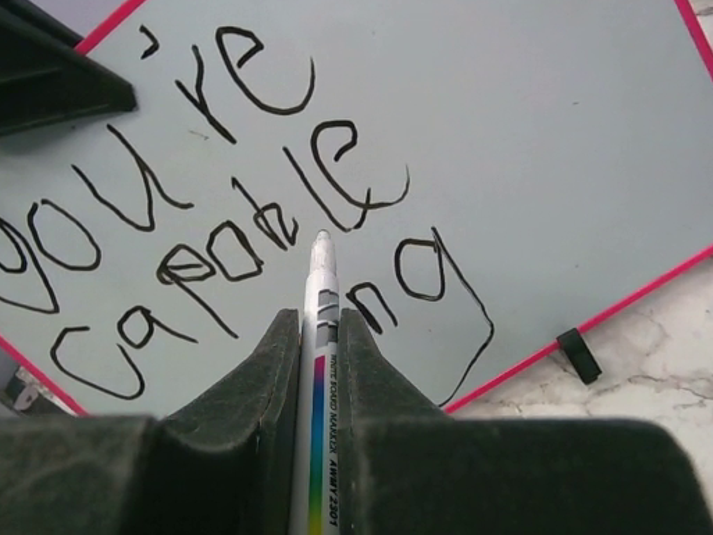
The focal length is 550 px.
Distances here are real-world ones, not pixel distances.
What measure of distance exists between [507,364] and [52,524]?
0.327 meters

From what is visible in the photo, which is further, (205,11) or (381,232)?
(381,232)

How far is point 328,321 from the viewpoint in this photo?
14.1 cm

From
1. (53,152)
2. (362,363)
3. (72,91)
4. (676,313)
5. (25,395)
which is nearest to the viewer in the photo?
(362,363)

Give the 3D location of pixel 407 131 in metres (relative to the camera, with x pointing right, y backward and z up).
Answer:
(0.028, -0.292, 0.073)

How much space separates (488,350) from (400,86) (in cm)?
16.4

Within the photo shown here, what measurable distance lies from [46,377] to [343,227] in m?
0.218

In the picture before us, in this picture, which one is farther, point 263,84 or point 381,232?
point 381,232

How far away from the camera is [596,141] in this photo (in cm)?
29.7

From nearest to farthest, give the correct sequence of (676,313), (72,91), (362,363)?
(362,363)
(72,91)
(676,313)

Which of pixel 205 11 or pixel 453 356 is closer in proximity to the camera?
pixel 205 11

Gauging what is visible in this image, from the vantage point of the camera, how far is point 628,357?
335 millimetres

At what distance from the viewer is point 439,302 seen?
1.073 ft

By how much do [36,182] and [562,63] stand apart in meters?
0.287

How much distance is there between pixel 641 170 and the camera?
0.304 metres

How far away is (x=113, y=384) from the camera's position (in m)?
0.351

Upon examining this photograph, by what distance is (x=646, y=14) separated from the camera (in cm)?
27.0

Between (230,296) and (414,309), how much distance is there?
111 millimetres

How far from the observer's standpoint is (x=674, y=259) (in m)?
0.311

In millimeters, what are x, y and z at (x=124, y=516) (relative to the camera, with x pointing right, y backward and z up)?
(-14, -33, -15)

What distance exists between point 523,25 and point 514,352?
0.185 m

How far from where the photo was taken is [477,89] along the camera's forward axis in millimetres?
284

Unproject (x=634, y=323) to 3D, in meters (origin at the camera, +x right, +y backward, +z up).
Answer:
(0.173, -0.342, -0.035)
